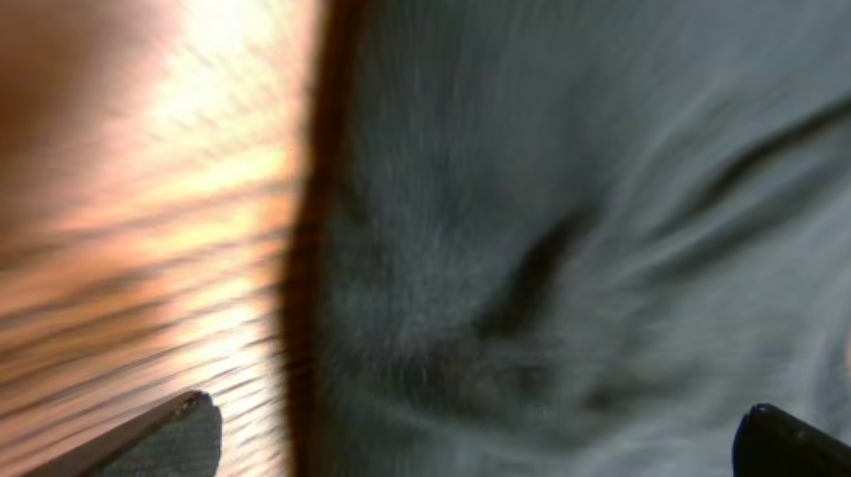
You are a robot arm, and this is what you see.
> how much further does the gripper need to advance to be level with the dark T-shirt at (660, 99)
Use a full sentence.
The approach-axis offset between the TCP and the dark T-shirt is 9.8 centimeters.
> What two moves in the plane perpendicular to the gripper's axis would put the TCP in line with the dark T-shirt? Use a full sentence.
The in-plane displacement between the gripper axis and the dark T-shirt amounts to 5.6 centimeters to the right and 3.4 centimeters up.
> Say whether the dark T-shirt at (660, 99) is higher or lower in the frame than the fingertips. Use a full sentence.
The dark T-shirt at (660, 99) is higher in the frame.
